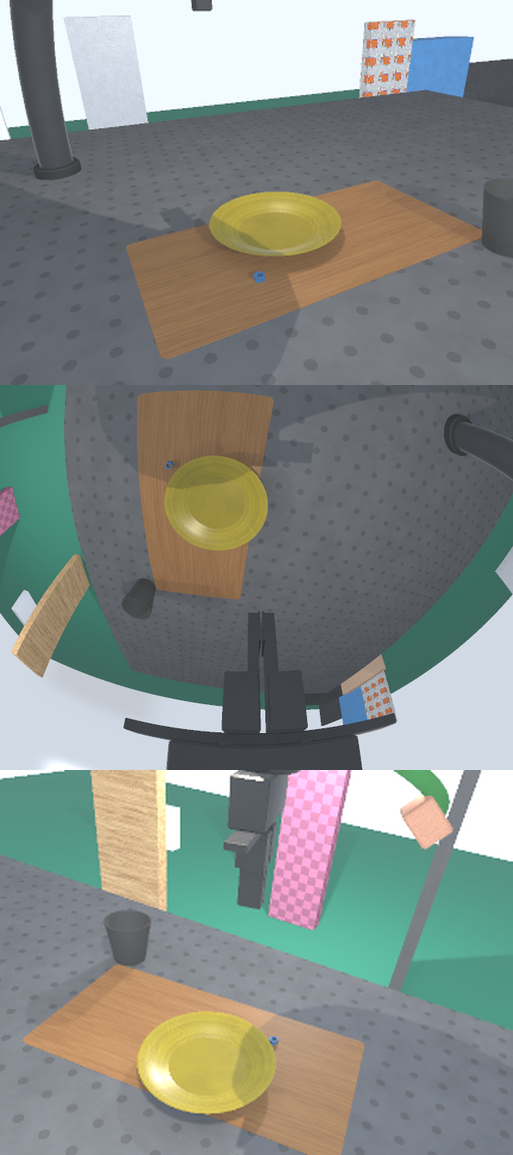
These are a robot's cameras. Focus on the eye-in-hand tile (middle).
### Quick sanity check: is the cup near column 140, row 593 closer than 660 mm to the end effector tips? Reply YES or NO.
YES

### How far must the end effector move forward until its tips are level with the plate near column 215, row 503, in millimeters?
292 mm forward.

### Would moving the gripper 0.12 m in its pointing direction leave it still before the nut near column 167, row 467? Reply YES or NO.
YES

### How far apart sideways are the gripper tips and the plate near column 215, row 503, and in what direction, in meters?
It comes to 0.072 m to the left.

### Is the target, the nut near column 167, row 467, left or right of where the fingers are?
left

